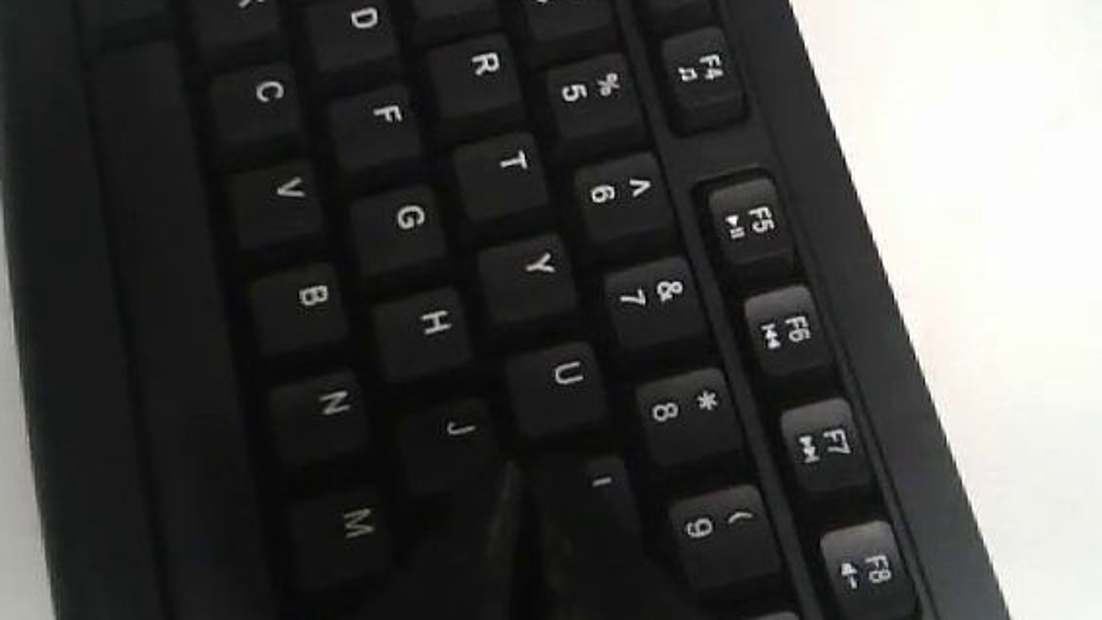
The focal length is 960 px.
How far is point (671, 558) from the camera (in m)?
0.15
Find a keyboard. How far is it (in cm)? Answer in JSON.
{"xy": [381, 173], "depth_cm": 16.4}
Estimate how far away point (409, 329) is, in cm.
15.6
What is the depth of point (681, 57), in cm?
16.5
